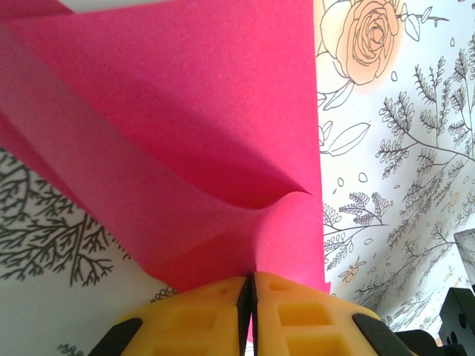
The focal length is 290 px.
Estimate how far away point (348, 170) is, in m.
0.103
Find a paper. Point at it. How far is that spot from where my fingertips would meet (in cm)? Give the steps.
Where the fingertips would meet: at (245, 284), depth ≈ 9.4 cm
Paper: at (177, 129), depth ≈ 6.3 cm
Forward = object depth − fingertip depth = 6.3 − 9.4 = -3.1 cm
Right of the fingertips ≈ -1.6 cm
Down from the fingertips ≈ -4.5 cm
Straight-line distance = √(forward² + right² + down²) = √((-3.1)² + (-1.6)² + (-4.5)²) = 5.7 cm
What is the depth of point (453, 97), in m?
0.129
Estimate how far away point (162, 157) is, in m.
0.064
